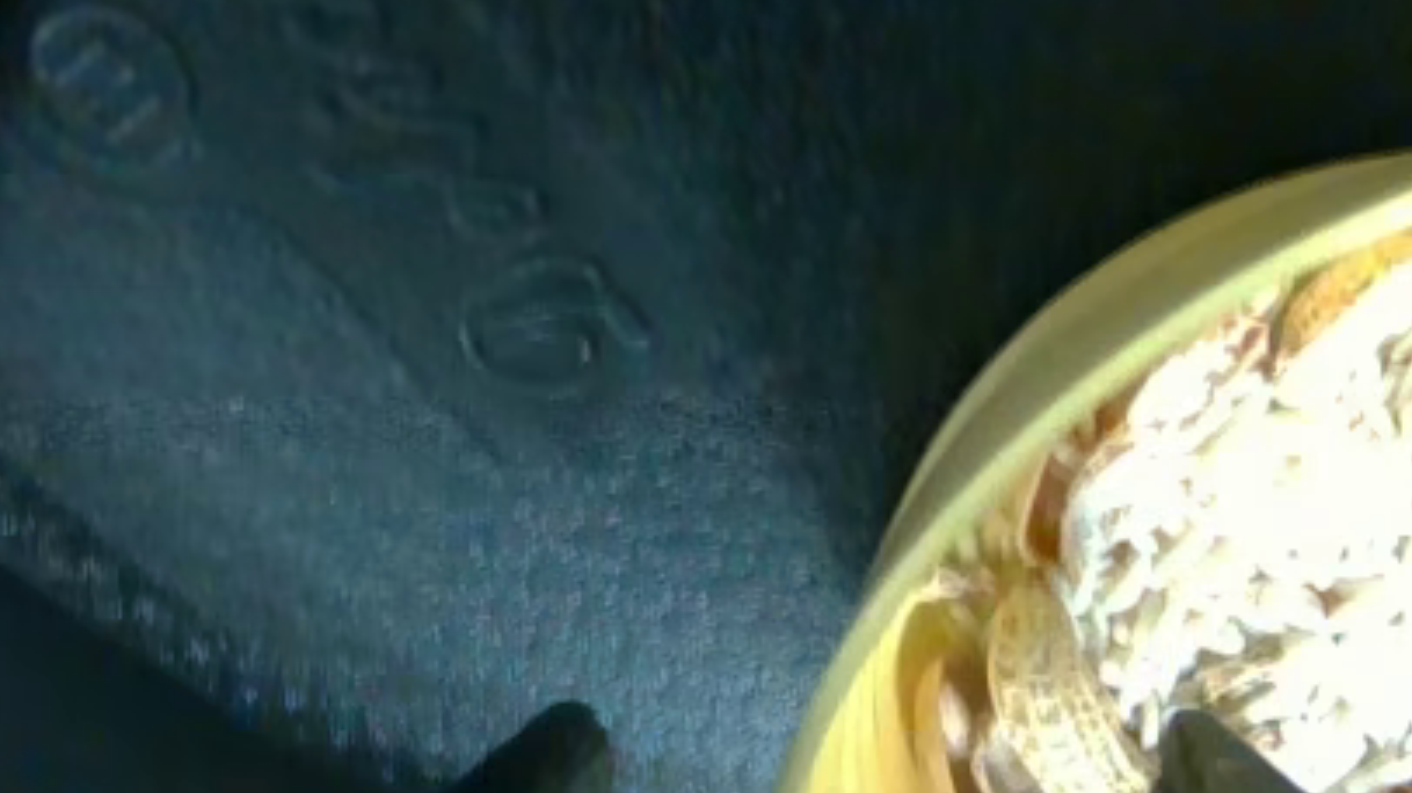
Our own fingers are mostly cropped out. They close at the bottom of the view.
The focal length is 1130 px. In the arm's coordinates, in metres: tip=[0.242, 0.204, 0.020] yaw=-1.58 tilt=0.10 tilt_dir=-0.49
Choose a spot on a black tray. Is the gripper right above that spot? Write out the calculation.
Black tray: at (586, 78)
Where the gripper would land: (861, 596)
Gap right in the image ≈ -0.024 m
Gap up in the image ≈ 0.054 m
Image right, in the arm's axes = (cos(yaw), sin(yaw)) = (cos(-1.58), sin(-1.58)) = (-0.009, -1.000)
Image up, in the arm's axes = (-sin(yaw), cos(yaw)) = (1.000, -0.009)
Move = gap right × image right + gap up × image up = -0.024 × (-0.009, -1.000) + 0.054 × (1.000, -0.009) = (0.054, 0.024) m
Goal = tip + move = (0.242, 0.204) + (0.054, 0.024) = (0.296, 0.228) m
Length of the move = √(0.054² + 0.024²) = 0.059 m
Lined up (within 0.02 m)? 0.059 ≥ 0.02, so no
